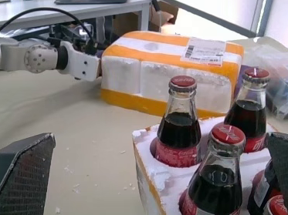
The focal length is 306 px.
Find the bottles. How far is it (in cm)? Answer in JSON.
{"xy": [211, 172], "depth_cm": 24.6}
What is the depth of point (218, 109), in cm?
53.5
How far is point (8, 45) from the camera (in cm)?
52.0
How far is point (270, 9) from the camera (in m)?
1.05
